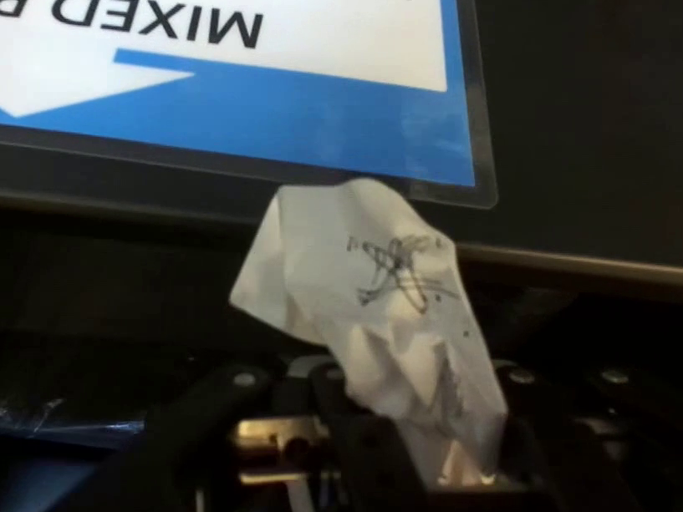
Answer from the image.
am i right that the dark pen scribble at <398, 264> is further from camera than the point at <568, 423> Yes.
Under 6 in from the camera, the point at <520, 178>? No.
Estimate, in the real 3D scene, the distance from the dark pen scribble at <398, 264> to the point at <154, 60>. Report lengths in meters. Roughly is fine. About 0.11 m.
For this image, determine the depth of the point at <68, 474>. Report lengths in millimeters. About 495 mm.
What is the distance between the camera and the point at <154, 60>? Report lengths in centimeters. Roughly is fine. About 20 cm.
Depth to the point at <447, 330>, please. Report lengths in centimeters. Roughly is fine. About 13 cm.
